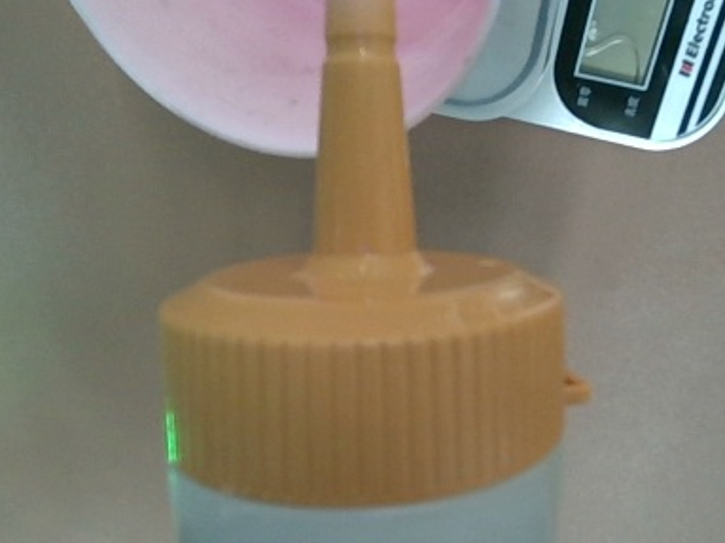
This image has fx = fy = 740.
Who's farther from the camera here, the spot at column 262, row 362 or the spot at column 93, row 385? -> Probably the spot at column 93, row 385.
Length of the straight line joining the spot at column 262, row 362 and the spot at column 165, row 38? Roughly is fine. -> Just about 3 inches.
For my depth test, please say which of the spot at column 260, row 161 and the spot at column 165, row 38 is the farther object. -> My answer is the spot at column 260, row 161.
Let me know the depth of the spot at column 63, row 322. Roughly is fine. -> Close to 15 inches.
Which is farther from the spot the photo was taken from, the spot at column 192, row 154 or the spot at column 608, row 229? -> My answer is the spot at column 192, row 154.
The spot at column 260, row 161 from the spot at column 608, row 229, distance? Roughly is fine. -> Roughly 5 inches in a straight line.
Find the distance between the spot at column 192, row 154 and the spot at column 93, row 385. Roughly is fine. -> My estimate is 6 inches.
